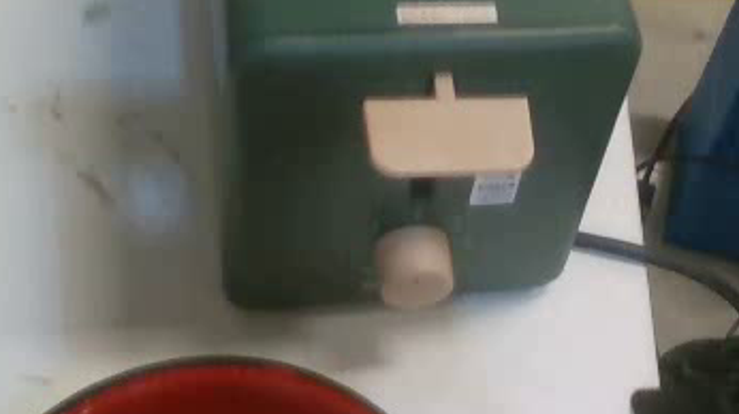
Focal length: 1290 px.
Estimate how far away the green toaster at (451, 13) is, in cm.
39.1
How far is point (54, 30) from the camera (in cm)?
56.2
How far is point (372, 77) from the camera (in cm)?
38.4
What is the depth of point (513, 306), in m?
0.522
